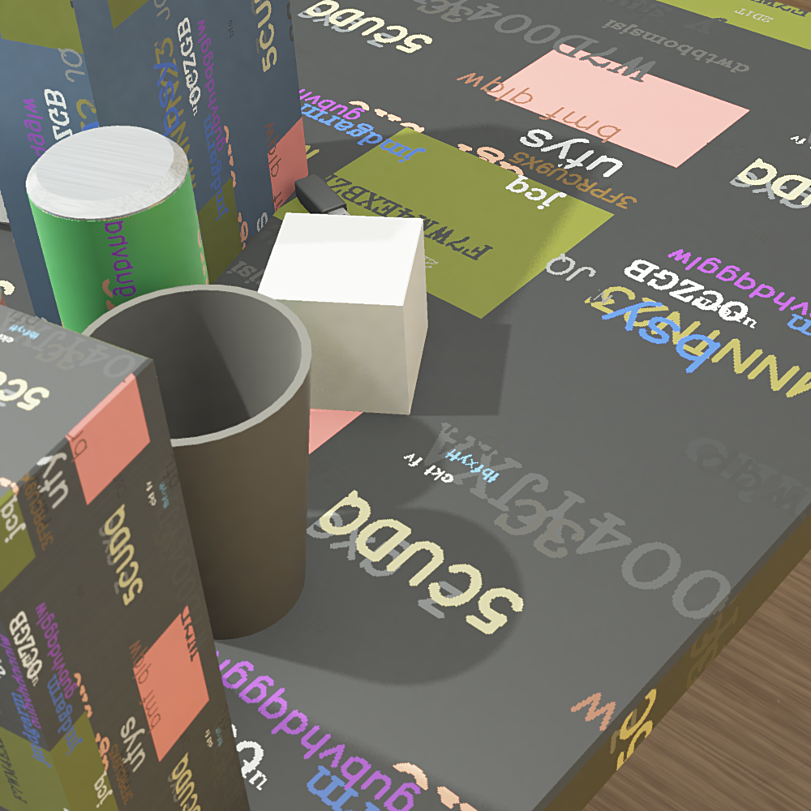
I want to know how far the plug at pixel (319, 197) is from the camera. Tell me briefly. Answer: Maybe 66.7 centimeters.
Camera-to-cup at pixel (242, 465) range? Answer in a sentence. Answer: It's 42.5 centimeters away.
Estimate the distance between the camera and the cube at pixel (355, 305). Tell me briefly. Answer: Somewhere near 53.4 centimeters.
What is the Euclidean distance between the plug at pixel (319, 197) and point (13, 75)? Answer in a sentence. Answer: It's about 17.5 centimeters.
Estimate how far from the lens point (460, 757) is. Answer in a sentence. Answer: It's about 44.8 centimeters away.
